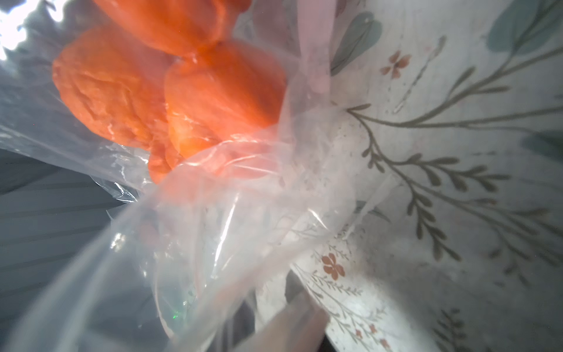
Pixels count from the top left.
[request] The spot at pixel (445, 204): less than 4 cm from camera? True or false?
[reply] false
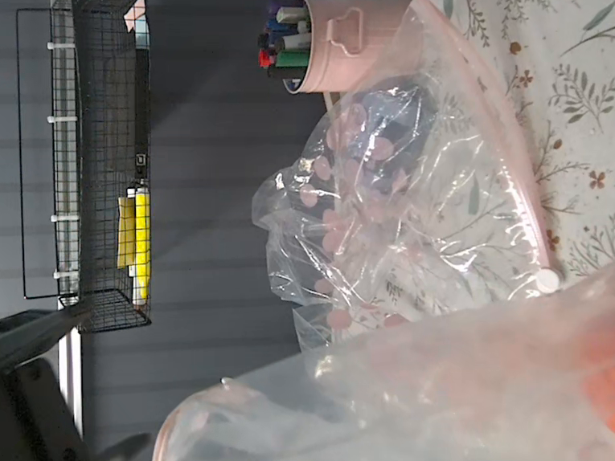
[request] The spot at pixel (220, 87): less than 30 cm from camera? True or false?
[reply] false
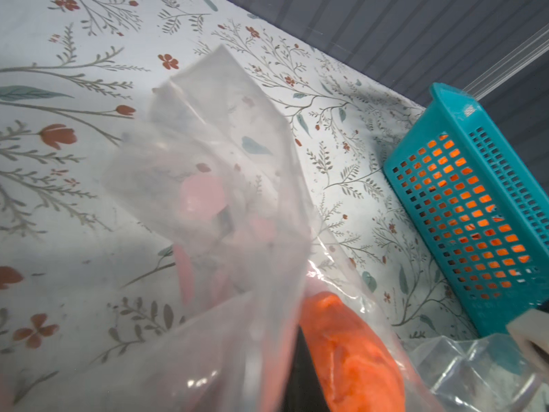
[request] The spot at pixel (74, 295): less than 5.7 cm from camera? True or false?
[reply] false
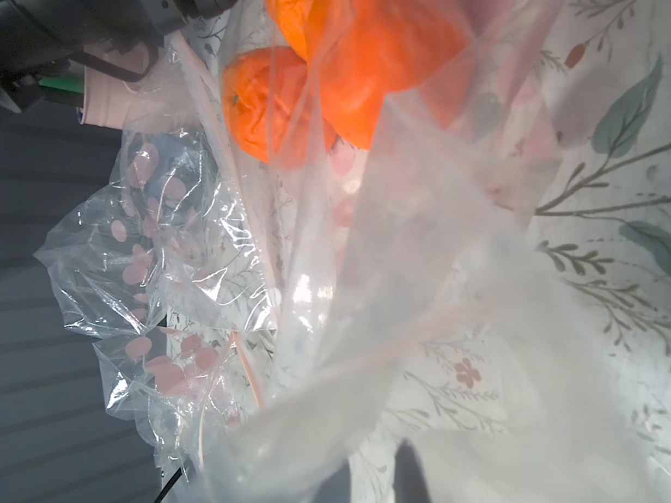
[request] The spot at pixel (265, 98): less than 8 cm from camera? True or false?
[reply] false
